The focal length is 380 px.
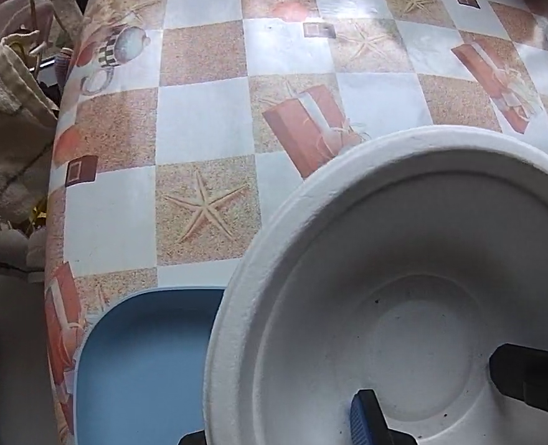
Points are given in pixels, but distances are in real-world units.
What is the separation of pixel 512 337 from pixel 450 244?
4.7 cm

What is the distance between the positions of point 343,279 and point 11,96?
36.0 cm

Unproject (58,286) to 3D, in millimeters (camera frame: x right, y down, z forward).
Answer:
(-129, 32, 201)

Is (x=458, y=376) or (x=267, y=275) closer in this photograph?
(x=267, y=275)

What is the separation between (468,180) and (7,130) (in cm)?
39.8

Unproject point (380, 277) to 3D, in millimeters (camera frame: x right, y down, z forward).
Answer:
(35, 18, 122)

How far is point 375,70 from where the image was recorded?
254mm

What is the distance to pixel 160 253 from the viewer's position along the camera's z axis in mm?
208

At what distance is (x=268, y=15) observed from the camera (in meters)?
0.270

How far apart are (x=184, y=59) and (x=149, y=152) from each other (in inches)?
3.13

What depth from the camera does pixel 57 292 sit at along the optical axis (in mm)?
200

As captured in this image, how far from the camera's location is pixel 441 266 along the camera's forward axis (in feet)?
0.396

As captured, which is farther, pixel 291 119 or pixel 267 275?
pixel 291 119

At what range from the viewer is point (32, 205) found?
0.381m

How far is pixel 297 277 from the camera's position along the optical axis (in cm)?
9.6

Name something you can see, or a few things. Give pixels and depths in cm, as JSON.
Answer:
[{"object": "white foam bowl", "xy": [431, 341], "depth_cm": 12.4}, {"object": "light blue plate", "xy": [139, 397], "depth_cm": 16.9}, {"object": "table", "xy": [294, 67], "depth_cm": 25.2}]

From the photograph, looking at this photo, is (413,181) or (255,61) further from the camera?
(255,61)

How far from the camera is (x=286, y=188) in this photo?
0.223 metres
